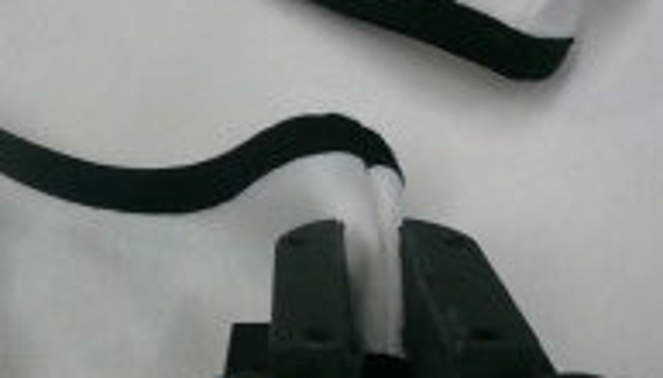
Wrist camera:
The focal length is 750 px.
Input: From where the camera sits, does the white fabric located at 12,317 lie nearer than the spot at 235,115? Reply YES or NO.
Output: YES.
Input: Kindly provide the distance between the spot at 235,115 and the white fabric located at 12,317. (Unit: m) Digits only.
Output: 0.055
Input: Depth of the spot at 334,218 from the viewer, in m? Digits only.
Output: 0.114
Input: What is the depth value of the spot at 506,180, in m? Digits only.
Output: 0.143
